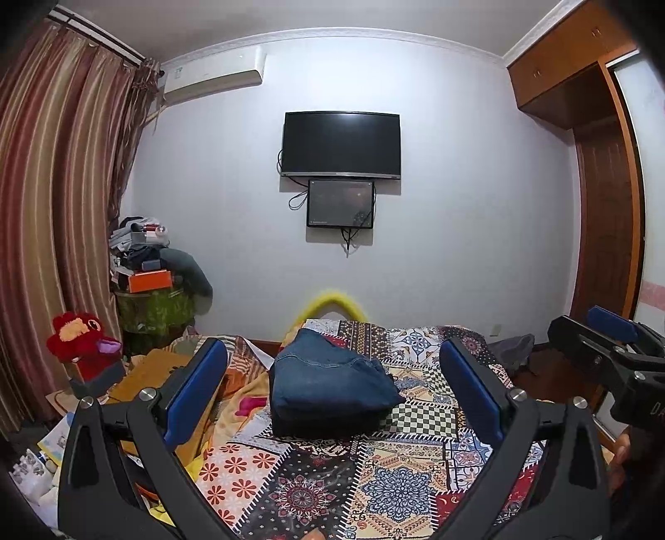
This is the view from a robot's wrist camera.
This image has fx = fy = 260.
Depth reading at the patchwork bedspread at (386,477), in cm?
About 32 cm
i need the depth for pixel (217,157)
I need it in cm.
About 151 cm
How much distance separates the camera from pixel (249,141), in cm?
About 149 cm
What is the Euclidean distance between pixel (471,388) and the patchwork bedspread at (386,477), in cm?
About 40 cm
What's the range from the camera to pixel (471,388), in cm?
About 8 cm
Find the real distance, not the image one, between pixel (217,157) and pixel (314,168). I need it in cm.
About 71 cm
Depth reading at pixel (314,168), in cm?
About 145 cm
